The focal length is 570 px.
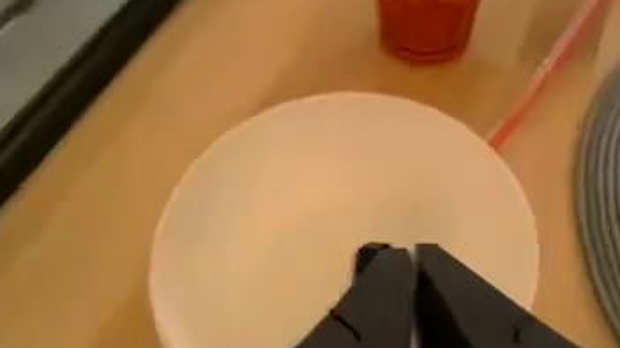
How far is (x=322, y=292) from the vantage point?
0.936ft

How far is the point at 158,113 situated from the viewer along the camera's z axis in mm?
369

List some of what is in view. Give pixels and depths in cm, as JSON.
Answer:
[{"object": "white bowl", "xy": [345, 230], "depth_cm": 30.4}]

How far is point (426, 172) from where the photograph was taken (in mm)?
287

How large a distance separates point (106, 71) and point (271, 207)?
0.531ft

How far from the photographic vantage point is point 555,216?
29.3 cm

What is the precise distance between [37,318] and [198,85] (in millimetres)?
167

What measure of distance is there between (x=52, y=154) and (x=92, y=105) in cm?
4.2

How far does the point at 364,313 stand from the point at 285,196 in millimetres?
240

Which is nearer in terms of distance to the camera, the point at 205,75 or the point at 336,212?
the point at 336,212

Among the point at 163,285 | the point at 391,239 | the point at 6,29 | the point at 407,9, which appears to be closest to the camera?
the point at 163,285

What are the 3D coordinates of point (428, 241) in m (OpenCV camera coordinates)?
(0.061, 0.034, 0.290)

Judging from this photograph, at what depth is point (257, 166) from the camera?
29.7cm

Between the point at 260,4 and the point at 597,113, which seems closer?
the point at 597,113

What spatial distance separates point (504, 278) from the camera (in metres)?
0.24

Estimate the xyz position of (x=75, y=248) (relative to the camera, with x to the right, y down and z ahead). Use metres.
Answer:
(-0.126, 0.040, 0.319)

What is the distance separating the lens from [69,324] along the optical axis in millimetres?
293

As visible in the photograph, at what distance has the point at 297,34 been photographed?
0.40 m
